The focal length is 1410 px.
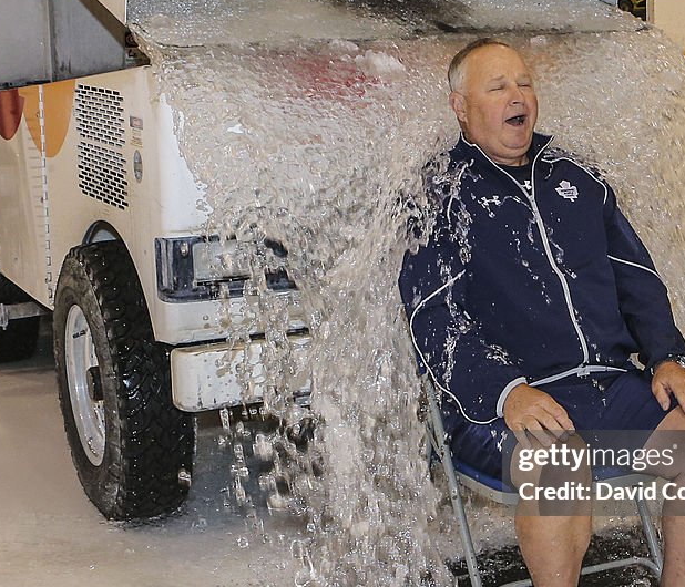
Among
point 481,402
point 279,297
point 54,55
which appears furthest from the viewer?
point 54,55

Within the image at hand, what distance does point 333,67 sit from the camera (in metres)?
3.29

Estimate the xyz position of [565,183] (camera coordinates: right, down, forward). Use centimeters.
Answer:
(45, -22, 283)

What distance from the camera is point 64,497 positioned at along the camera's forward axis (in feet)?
12.4

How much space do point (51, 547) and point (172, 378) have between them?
1.89 feet

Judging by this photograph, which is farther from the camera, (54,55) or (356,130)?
(54,55)

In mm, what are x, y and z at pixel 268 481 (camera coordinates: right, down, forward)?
(-160, 408, 3073)

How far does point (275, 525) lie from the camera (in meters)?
3.53

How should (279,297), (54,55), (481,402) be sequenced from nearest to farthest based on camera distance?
(481,402) → (279,297) → (54,55)

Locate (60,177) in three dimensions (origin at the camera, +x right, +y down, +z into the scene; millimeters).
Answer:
(-751, -308, 3802)

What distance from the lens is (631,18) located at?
385 cm

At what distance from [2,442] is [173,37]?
1601mm

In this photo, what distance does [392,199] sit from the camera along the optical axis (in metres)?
2.98

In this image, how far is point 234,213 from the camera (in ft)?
9.95

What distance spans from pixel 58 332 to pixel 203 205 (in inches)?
31.8

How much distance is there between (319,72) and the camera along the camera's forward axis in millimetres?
3258

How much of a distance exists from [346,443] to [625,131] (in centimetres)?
111

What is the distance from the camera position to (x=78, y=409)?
369cm

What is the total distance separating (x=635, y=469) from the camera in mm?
2614

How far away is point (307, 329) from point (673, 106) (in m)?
1.13

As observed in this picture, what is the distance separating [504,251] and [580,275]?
0.54 feet

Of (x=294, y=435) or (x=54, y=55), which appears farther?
(x=54, y=55)

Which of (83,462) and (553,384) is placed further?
(83,462)
